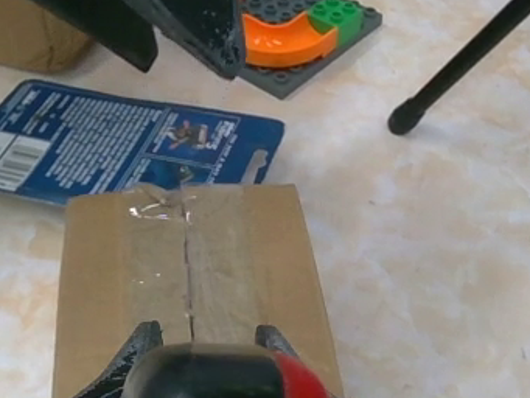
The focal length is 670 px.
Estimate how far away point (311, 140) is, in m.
0.466
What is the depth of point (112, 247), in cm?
25.9
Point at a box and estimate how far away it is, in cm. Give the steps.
Pixel: (190, 258)
Opposite edges: (59, 297), (319, 288)
Span in pixels = √((319 - 59)² + (297 - 288)²) = 260 px
True span ≈ 9.6 cm
Depth = focal length × true span / span in pixels = 670 × 9.6 / 260 = 24.7 cm
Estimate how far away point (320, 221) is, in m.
0.420
